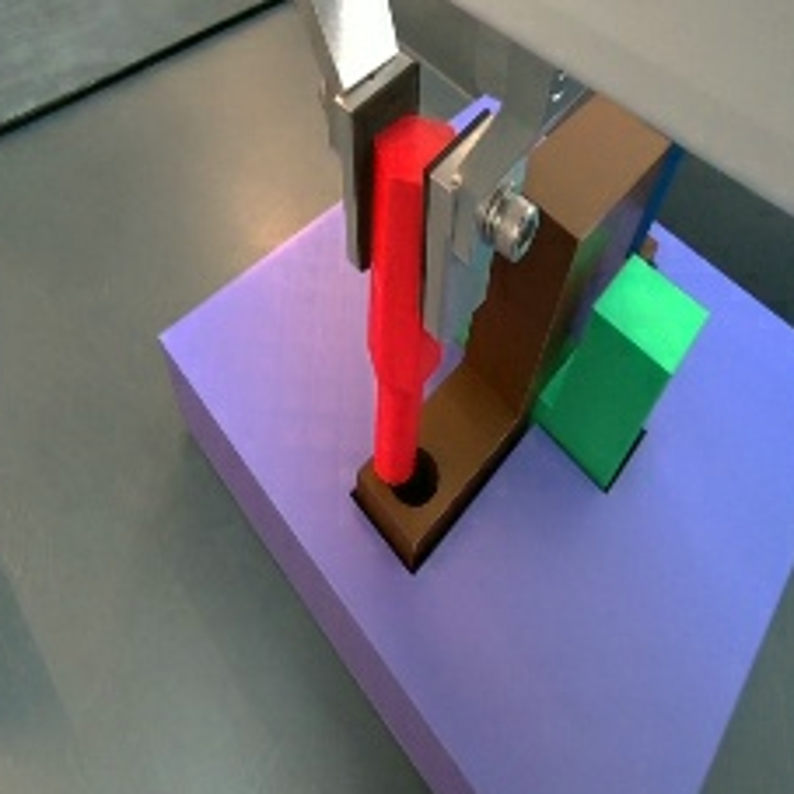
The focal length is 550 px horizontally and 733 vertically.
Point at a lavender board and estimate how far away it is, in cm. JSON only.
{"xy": [571, 655], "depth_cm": 18.5}
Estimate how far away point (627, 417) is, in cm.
19.3
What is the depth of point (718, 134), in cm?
6.1
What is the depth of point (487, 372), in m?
0.217
